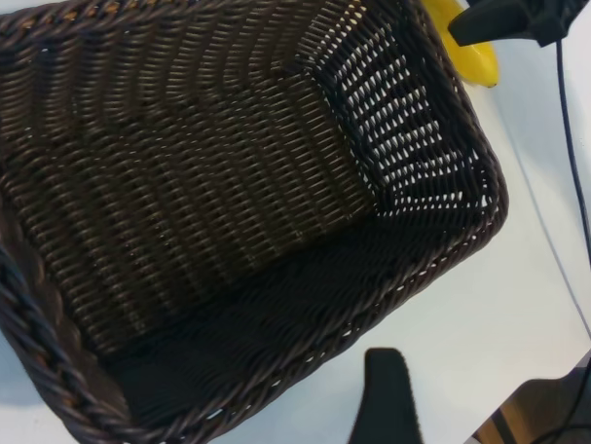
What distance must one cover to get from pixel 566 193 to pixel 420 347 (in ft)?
0.814

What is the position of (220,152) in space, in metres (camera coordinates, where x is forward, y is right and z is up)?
(0.350, -0.052, 0.048)

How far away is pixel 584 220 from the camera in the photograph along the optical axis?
1.680 ft

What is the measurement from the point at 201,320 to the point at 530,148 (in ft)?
1.188

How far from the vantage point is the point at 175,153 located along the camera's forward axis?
335 mm

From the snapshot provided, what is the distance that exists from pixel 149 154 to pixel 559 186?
0.397 m

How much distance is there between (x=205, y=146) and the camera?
1.135ft

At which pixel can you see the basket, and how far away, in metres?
[451, 256], 0.304 metres

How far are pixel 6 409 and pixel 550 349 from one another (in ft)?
1.384

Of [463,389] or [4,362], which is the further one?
[463,389]

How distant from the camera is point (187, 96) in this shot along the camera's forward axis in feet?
1.118

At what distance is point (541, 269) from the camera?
46.9 cm

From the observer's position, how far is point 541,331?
1.488 ft

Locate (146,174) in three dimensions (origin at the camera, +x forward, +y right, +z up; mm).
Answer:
(324, -95, 30)

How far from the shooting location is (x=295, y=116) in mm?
382

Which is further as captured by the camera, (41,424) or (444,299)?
(444,299)

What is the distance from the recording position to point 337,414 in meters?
0.347
